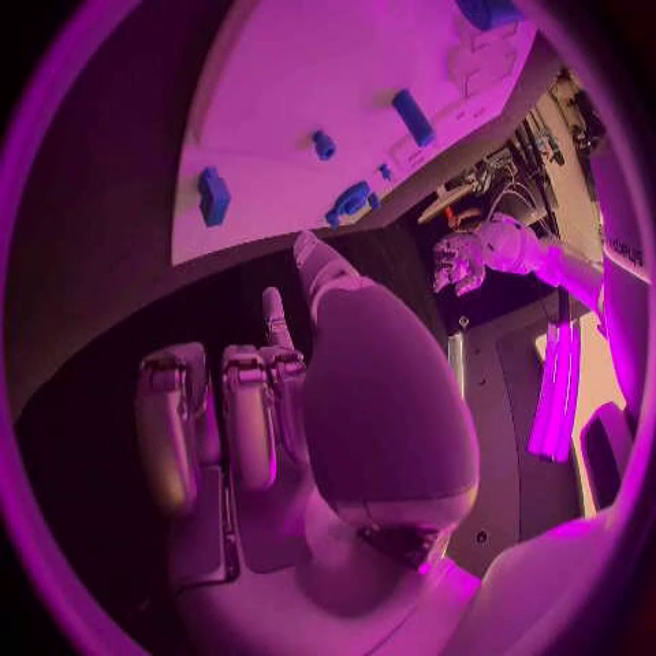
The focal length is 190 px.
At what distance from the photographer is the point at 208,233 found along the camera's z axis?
0.14 metres

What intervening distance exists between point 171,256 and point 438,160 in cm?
46.6

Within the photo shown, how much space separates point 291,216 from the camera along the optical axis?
0.22 m

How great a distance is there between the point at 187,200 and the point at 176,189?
0.01 meters

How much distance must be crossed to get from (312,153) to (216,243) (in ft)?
0.40

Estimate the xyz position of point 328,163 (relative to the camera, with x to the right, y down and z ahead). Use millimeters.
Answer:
(5, -132, 157)

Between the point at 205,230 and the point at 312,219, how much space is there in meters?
0.17

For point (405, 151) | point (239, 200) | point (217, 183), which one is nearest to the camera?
point (217, 183)

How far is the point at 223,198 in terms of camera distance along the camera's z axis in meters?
0.09

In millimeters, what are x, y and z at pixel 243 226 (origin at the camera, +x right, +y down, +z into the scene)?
(-84, -86, 174)

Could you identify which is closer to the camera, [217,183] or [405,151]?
[217,183]

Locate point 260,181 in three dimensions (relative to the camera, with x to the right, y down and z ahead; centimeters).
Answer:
(-5.2, -9.7, 12.9)

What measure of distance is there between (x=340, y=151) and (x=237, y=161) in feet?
0.32

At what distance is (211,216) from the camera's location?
94 mm

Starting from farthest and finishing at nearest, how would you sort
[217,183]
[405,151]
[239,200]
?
[405,151], [239,200], [217,183]

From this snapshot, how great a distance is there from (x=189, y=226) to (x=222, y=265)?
0.403 ft

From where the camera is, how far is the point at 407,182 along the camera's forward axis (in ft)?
1.11

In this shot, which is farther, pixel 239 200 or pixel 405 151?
pixel 405 151

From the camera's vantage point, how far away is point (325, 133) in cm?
10.4

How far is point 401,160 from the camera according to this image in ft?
0.69

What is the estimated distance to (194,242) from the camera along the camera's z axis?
14.0 cm

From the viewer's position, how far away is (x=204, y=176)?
86mm
